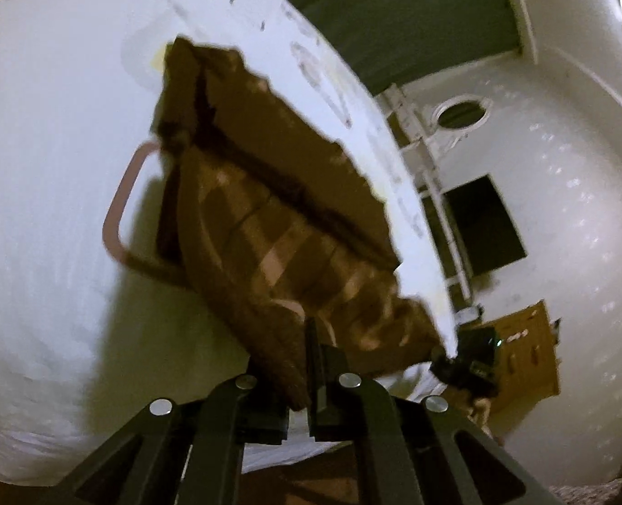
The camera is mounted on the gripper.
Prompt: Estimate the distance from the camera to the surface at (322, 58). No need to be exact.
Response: 807 millimetres

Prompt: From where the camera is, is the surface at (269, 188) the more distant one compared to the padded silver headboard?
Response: Not in this picture

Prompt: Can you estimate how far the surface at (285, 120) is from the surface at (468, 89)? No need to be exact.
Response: 3437 millimetres

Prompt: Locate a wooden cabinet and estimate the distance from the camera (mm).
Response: (526, 352), 1286 millimetres

